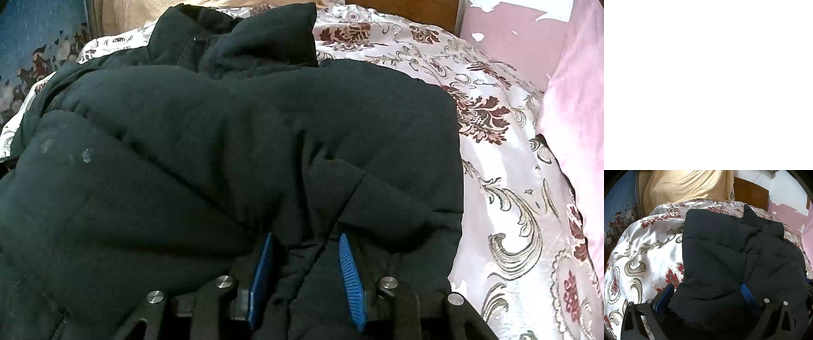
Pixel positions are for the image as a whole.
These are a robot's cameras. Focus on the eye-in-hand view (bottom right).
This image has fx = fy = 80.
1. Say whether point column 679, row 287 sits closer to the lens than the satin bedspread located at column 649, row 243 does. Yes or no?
yes
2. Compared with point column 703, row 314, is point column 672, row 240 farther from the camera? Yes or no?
yes
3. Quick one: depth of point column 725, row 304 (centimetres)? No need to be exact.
approx. 8 centimetres
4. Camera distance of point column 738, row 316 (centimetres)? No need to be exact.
approx. 7 centimetres
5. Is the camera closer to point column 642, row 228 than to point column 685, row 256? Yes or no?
no
